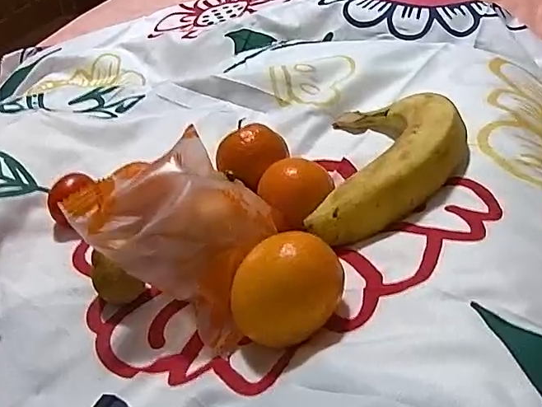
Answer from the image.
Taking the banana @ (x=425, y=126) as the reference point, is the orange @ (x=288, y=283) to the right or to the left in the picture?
left
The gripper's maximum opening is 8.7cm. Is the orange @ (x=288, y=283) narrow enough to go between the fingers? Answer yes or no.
yes
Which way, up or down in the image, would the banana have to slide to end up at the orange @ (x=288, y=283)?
down
